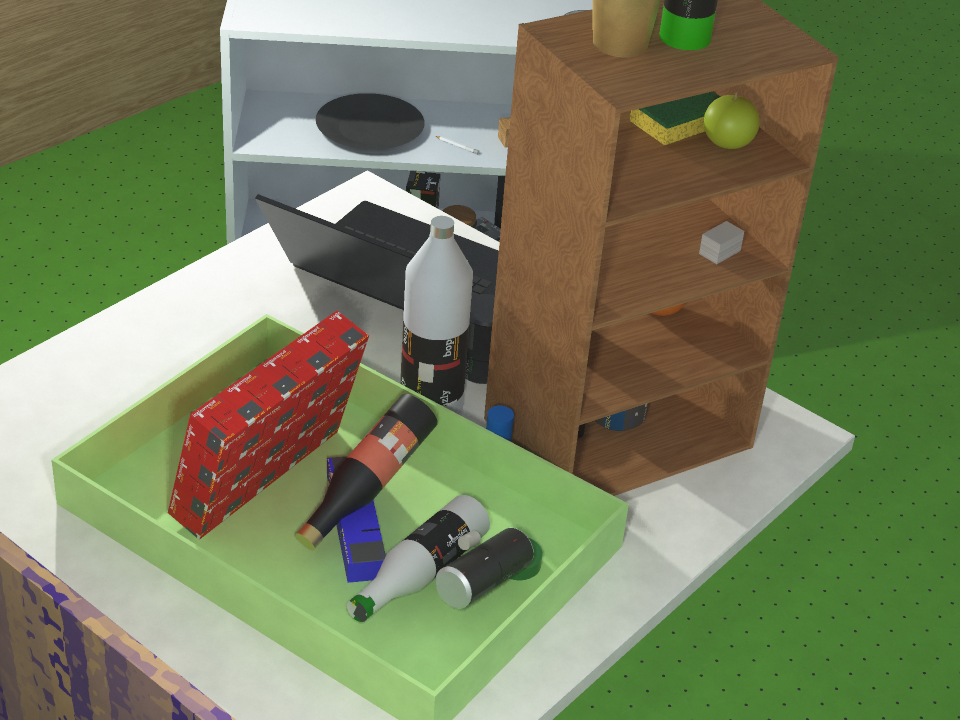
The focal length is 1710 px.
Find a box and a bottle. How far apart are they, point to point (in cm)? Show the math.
Box: pixel (265, 423), depth ≈ 207.4 cm
Bottle: pixel (421, 555), depth ≈ 205.3 cm
Offset across the image ≈ 24.6 cm
Depth offset = 207.4 − 205.3 = 2.1 cm
Distance = √(offset across the image² + depth offset²) = √(24.6² + 2.1²) = 24.7 cm
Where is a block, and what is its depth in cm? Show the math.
Location: (721, 242)
Opposite edges: (700, 253), (743, 231)
Size in the image = √((743 − 700)² + (253 − 231)²) = 48 px
Real size ≈ 6.0 cm
Depth = focal length × real size ÷ size in the image = 1710 × 6.0 ÷ 48 = 213.8 cm
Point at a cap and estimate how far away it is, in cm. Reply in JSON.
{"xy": [469, 540], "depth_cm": 208.7}
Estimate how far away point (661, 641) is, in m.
3.342
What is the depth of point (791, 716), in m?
3.215
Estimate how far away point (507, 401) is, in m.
2.285
